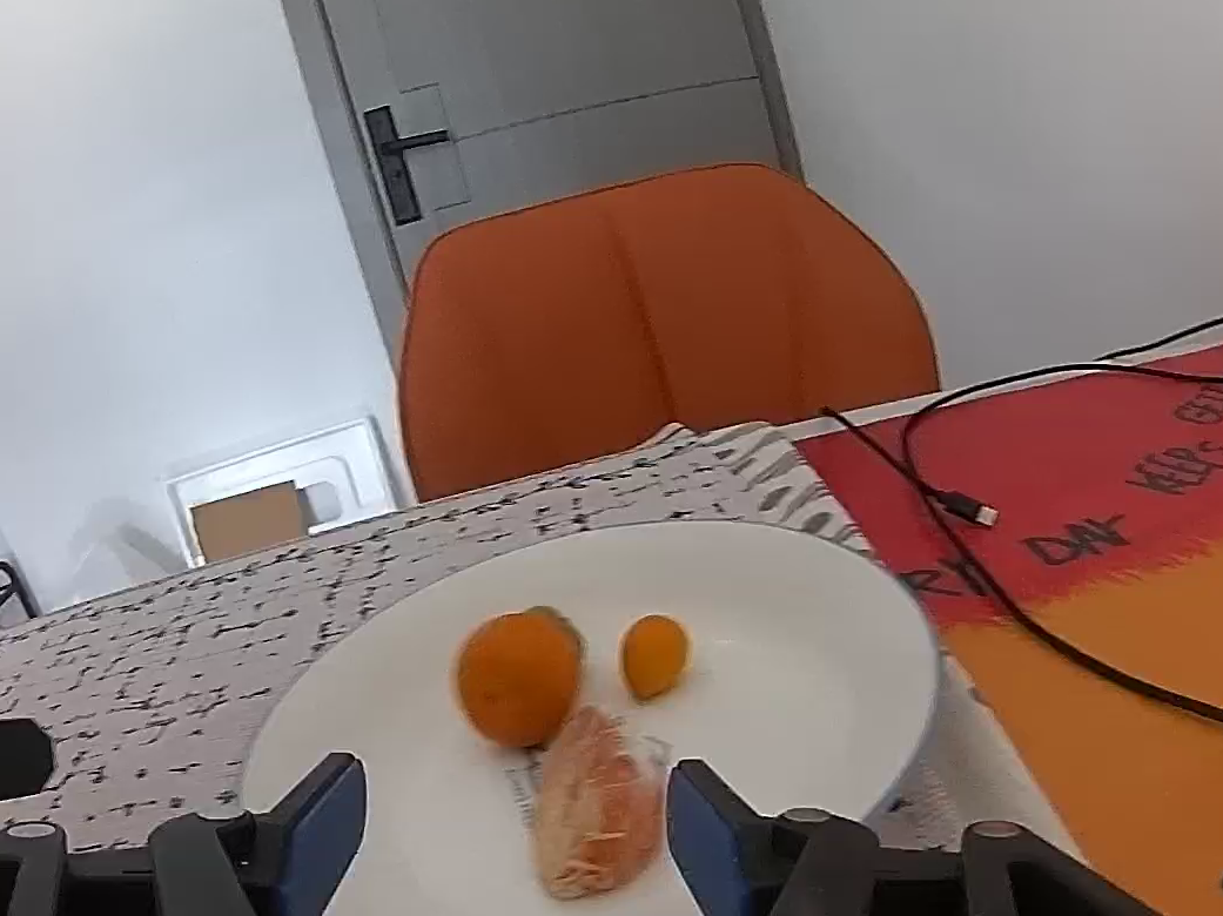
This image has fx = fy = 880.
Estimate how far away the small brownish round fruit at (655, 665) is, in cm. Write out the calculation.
True size ≈ 2.7 cm
Opposite edges: (655, 614), (655, 698)
Apparent size = 698 - 614 = 84 px
Depth = focal length · true size / apparent size = 880 · 2.7 / 84 = 28.3 cm
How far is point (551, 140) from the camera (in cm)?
153.7
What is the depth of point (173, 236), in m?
1.587
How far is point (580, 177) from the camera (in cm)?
156.8
